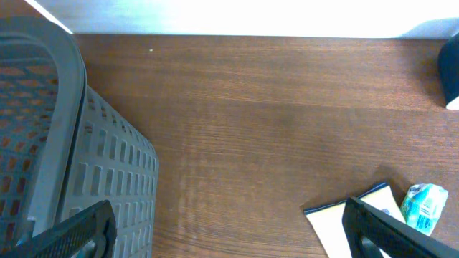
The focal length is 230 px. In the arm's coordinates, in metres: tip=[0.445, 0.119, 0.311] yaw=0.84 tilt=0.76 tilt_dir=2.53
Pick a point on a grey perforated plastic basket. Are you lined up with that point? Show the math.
Grey perforated plastic basket: pixel (79, 160)
Going straight down, the gripper lands at: (251, 204)
Offset right in the picture ≈ -0.134 m
Offset up in the picture ≈ 0.036 m
Picture right, in the arm's axes = (cos(yaw), sin(yaw)) = (cos(0.84), sin(0.84)) = (0.667, 0.745)
Picture up, in the arm's axes = (-sin(yaw), cos(yaw)) = (-0.745, 0.667)
Move = offset right · picture right + offset up · picture up = -0.134 · (0.667, 0.745) + 0.036 · (-0.745, 0.667) = (-0.116, -0.076) m
New position = tip + move = (0.445, 0.119) + (-0.116, -0.076) = (0.329, 0.043) m
Length of the move = √((-0.116)² + (-0.076)²) = 0.139 m
Lined up (within 0.02 m)? 0.139 ≥ 0.02, so no
